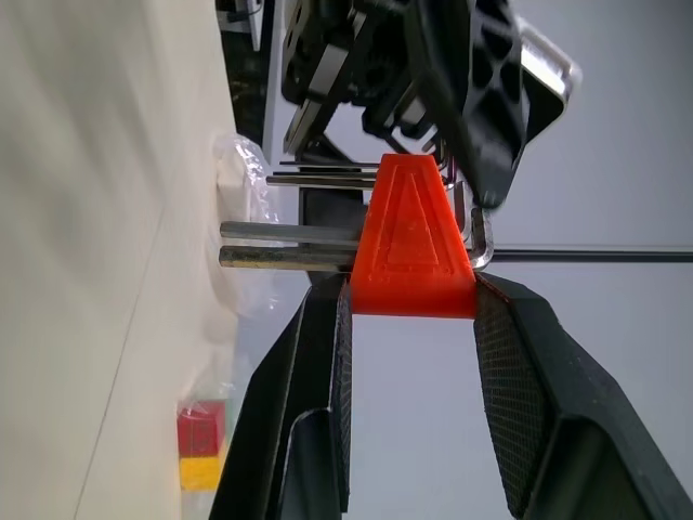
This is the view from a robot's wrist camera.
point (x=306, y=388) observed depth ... 6.2 cm
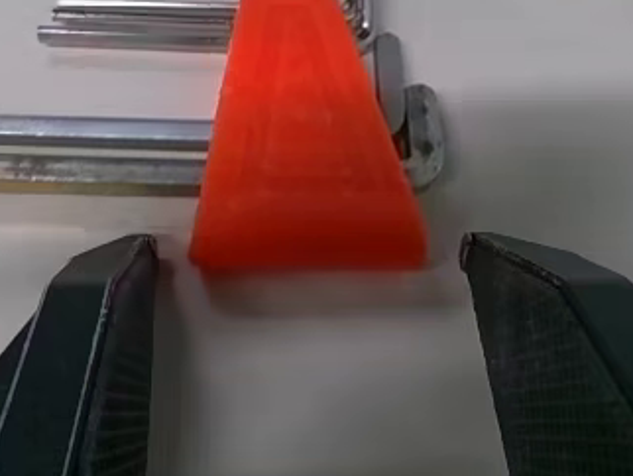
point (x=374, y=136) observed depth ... 9.9 cm
